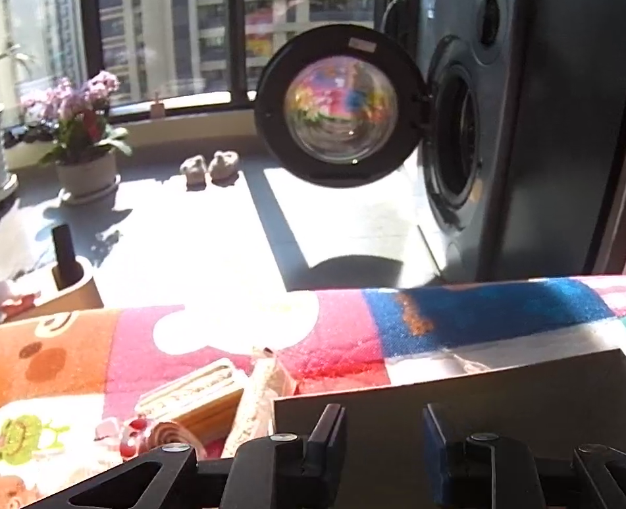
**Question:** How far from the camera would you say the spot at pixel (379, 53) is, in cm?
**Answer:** Approximately 131.5 cm

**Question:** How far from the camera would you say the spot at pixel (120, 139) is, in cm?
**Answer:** Approximately 203.0 cm

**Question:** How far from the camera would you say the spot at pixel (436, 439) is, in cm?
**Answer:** Approximately 10.5 cm

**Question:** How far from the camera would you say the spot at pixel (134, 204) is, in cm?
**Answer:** Approximately 187.9 cm

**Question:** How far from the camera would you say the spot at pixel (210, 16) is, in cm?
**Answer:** Approximately 208.6 cm

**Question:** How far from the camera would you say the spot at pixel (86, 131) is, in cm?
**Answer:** Approximately 184.2 cm

